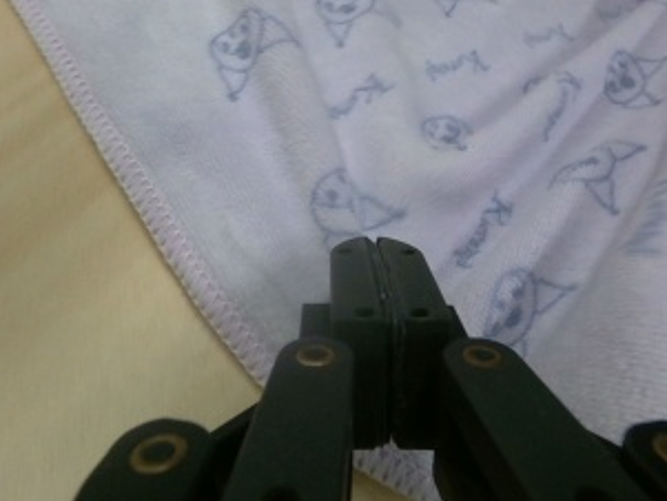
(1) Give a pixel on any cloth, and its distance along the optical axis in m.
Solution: (521, 125), 0.168 metres
